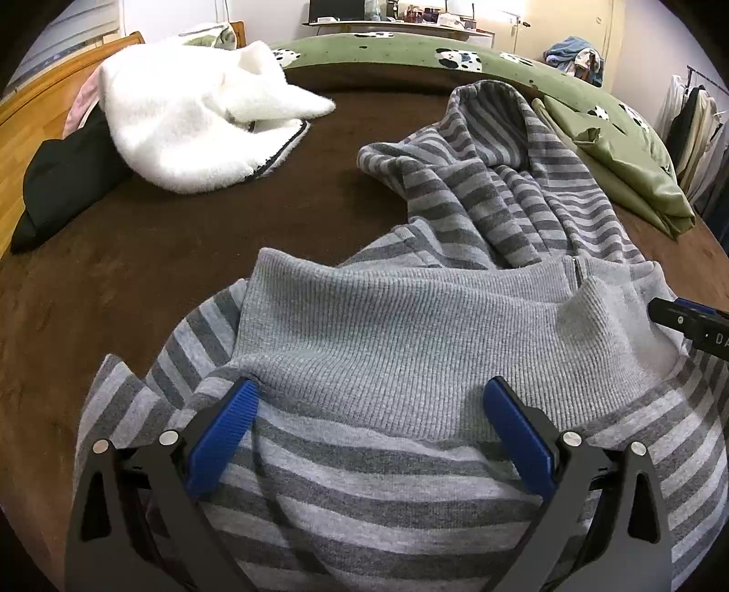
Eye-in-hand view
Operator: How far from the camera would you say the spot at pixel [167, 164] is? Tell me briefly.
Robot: 208 millimeters.
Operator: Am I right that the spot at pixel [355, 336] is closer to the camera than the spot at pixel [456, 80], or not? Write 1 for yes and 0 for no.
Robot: 1
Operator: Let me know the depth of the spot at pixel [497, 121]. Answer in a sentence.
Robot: I'd estimate 238 millimeters.
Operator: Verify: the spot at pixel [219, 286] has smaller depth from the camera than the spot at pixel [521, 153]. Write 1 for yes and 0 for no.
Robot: 1
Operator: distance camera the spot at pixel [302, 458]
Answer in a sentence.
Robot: That's 87 millimeters.
